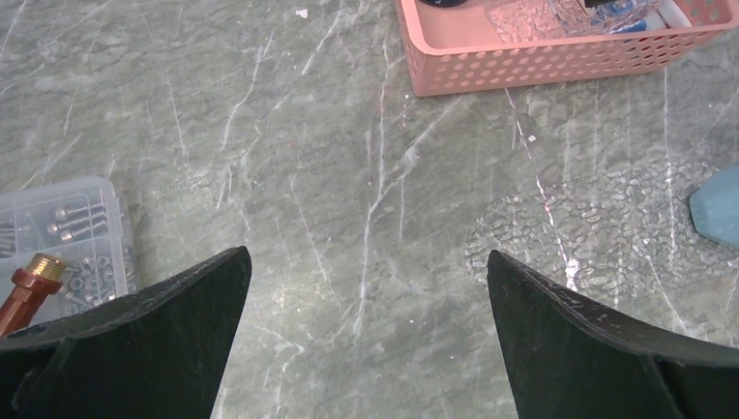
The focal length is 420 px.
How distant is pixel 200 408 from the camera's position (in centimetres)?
11.4

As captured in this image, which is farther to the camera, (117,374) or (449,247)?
(449,247)

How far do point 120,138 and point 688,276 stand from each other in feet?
1.750

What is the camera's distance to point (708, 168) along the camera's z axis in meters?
0.401

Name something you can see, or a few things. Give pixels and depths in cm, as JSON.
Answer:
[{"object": "bare counter", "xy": [313, 168], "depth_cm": 38.1}]

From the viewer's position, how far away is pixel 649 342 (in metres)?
0.069

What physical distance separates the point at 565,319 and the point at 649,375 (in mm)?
27

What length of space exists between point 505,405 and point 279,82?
35.1 centimetres

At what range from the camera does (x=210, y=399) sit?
0.399 feet

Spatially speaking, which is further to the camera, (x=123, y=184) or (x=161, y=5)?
(x=161, y=5)

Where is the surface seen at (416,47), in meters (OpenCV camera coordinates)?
(0.037, -0.126, 0.325)

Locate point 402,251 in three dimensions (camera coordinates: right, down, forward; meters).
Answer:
(0.030, 0.036, 0.367)

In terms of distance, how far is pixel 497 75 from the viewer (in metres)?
0.376

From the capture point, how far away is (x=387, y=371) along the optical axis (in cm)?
34.2

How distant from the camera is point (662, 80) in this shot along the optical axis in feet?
1.389

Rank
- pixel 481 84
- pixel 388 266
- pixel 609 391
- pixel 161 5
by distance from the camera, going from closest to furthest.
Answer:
pixel 609 391
pixel 388 266
pixel 481 84
pixel 161 5

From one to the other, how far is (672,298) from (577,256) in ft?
0.311

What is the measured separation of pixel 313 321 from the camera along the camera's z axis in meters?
0.349
